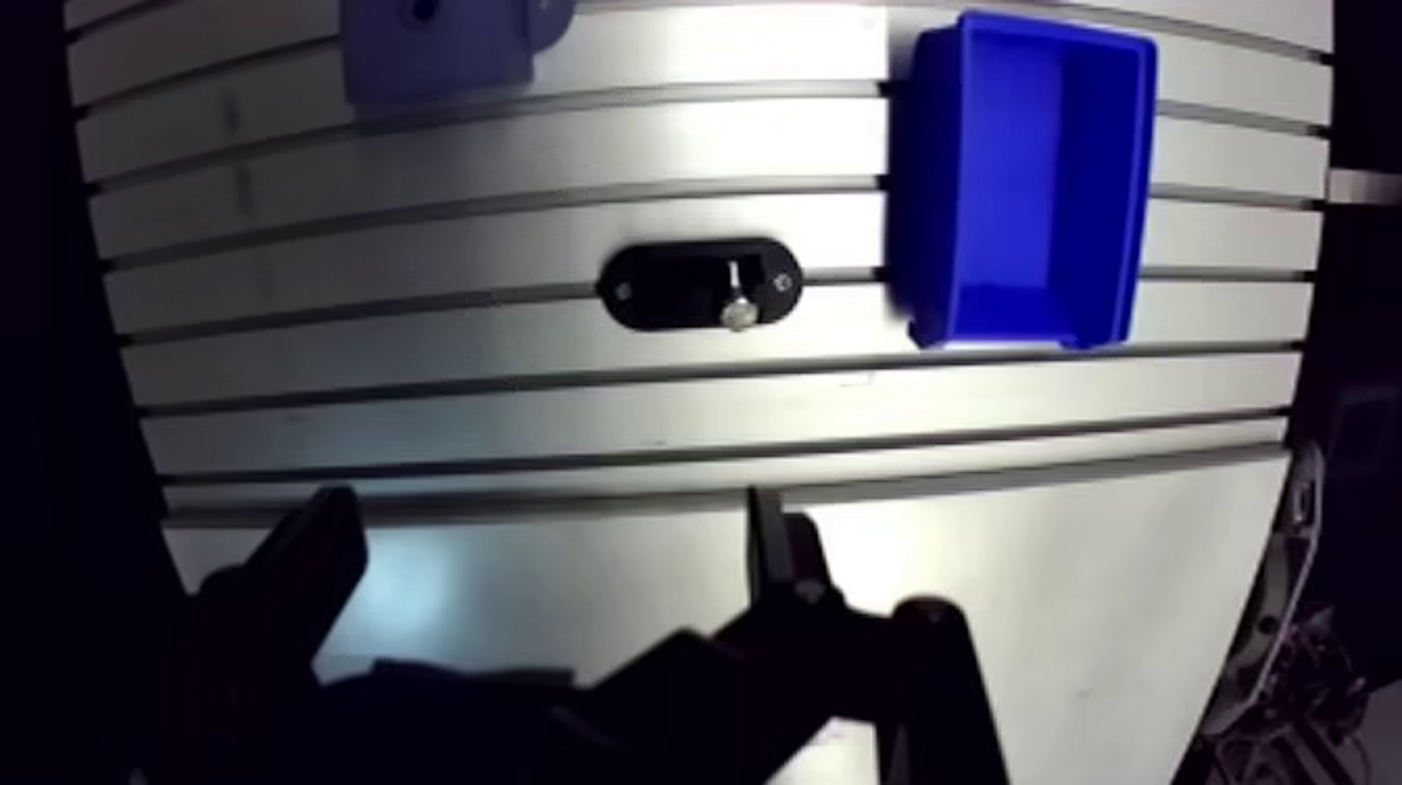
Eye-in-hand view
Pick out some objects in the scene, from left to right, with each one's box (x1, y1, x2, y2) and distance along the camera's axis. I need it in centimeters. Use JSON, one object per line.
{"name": "black oval fixture", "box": [597, 238, 803, 332], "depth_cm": 39.2}
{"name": "metal screw", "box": [720, 261, 759, 332], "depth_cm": 37.2}
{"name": "blue plastic bin", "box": [889, 13, 1156, 349], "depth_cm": 38.9}

